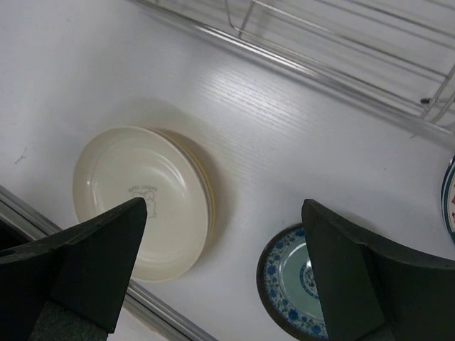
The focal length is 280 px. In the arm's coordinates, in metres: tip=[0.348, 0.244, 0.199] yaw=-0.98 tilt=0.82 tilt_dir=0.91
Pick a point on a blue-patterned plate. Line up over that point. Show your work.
Blue-patterned plate: pixel (285, 278)
Where the gripper would land: (280, 170)
Gap right in the image ≈ 0.009 m
Gap up in the image ≈ -0.129 m
Image right, in the arm's axes = (cos(yaw), sin(yaw)) = (cos(-0.98), sin(-0.98)) = (0.557, -0.830)
Image up, in the arm's axes = (-sin(yaw), cos(yaw)) = (0.830, 0.557)
Move = gap right · image right + gap up · image up = 0.009 · (0.557, -0.830) + (-0.129) · (0.830, 0.557) = (-0.102, -0.079) m
New position = tip + move = (0.348, 0.244) + (-0.102, -0.079) = (0.246, 0.165) m
Length of the move = √((-0.102)² + (-0.079)²) = 0.129 m
Lined up to begin with (within 0.02 m)? 0.129 ≥ 0.02, so no
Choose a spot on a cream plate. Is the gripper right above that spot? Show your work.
Cream plate: pixel (129, 163)
Where the gripper would land: (280, 170)
Gap right in the image ≈ -0.187 m
Gap up in the image ≈ 0.006 m
Image right, in the arm's axes = (cos(yaw), sin(yaw)) = (cos(-0.98), sin(-0.98)) = (0.557, -0.830)
Image up, in the arm's axes = (-sin(yaw), cos(yaw)) = (0.830, 0.557)
Move = gap right · image right + gap up · image up = -0.187 · (0.557, -0.830) + 0.006 · (0.830, 0.557) = (-0.099, 0.159) m
New position = tip + move = (0.348, 0.244) + (-0.099, 0.159) = (0.249, 0.403) m
Length of the move = √((-0.099)² + 0.159²) = 0.187 m
Lined up (within 0.02 m)? 0.187 ≥ 0.02, so no
